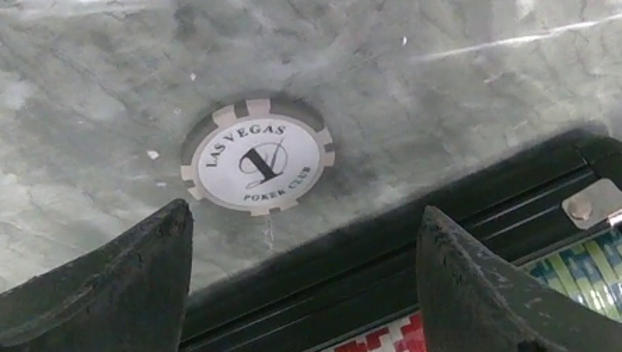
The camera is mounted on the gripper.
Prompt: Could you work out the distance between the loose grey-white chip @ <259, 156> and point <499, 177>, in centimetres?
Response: 7.1

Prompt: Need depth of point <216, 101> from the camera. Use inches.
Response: 5.7

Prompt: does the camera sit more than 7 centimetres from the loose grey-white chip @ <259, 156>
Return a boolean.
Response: True

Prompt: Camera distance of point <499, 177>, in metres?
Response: 0.177

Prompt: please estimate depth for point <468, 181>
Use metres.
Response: 0.183

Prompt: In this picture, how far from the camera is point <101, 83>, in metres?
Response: 0.136

